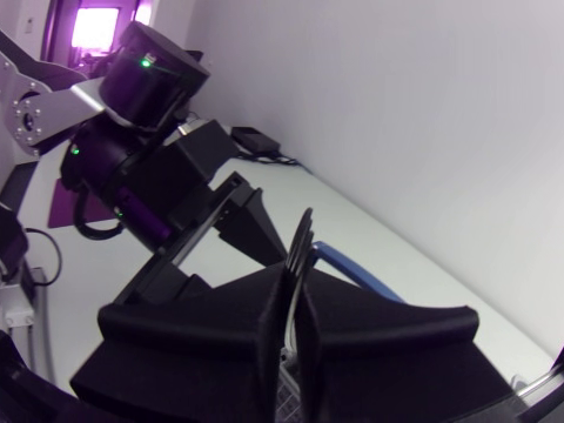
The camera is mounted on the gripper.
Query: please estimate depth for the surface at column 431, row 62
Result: It's 57.7 cm away.
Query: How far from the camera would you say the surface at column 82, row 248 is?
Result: About 42.3 cm.
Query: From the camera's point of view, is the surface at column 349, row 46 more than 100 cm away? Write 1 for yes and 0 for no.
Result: 0
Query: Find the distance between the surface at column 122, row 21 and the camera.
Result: The surface at column 122, row 21 sits about 204.0 cm away.
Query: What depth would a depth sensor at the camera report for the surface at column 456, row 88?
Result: About 54.4 cm.
